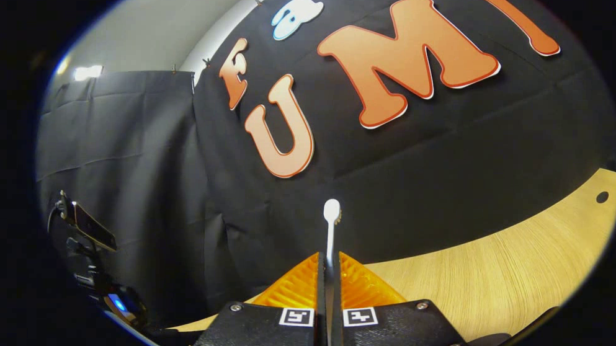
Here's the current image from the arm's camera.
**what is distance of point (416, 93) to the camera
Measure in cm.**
32.2 centimetres

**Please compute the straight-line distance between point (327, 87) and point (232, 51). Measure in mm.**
629 millimetres

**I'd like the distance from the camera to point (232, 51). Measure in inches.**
28.2 inches

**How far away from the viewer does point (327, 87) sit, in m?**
0.447 metres

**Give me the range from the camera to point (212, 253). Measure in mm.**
708 millimetres

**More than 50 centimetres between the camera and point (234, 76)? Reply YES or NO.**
YES

